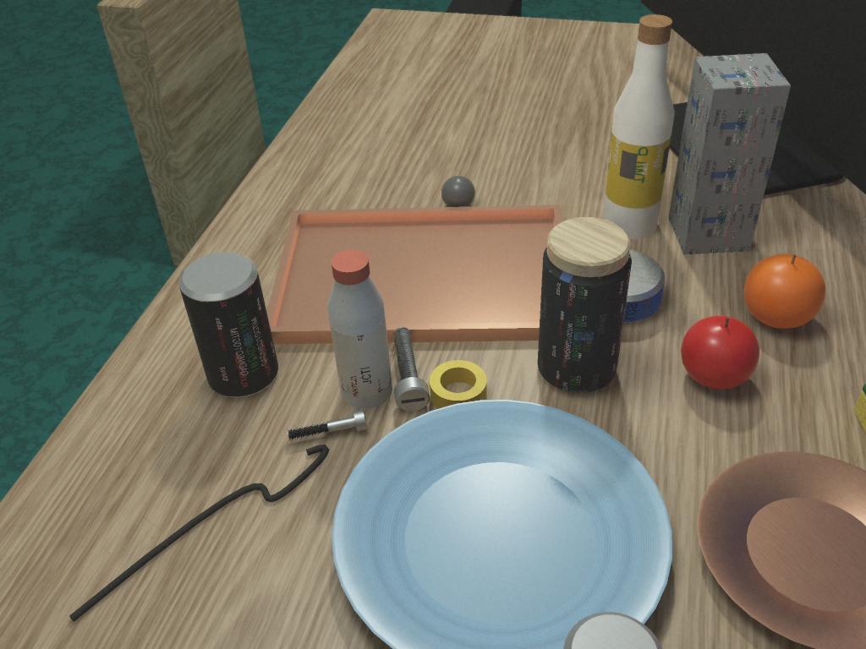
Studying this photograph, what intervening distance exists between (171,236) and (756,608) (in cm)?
213.1

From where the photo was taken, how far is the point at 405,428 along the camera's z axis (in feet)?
2.399

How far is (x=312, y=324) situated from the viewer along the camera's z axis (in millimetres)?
864

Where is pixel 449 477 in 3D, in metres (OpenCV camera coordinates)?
(0.013, 0.125, 0.713)

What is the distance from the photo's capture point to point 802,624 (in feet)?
1.955

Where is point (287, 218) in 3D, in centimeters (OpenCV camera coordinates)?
(-16.8, -12.3, 101.1)

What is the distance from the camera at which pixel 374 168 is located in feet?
3.560

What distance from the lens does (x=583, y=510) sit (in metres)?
0.683

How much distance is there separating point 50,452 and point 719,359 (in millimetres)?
580

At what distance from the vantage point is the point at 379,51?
1.340 meters

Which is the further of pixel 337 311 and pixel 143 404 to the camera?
pixel 143 404

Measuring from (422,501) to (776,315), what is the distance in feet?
1.224

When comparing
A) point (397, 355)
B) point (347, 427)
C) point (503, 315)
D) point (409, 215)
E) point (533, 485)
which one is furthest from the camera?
point (409, 215)

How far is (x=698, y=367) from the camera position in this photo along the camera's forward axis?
2.470ft

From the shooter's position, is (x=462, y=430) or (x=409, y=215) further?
(x=409, y=215)

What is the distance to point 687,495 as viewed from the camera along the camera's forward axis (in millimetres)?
695

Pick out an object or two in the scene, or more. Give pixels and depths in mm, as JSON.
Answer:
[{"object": "monitor", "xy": [812, 68], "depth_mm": 915}, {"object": "bolt", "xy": [333, 426], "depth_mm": 749}]

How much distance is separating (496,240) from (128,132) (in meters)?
2.550
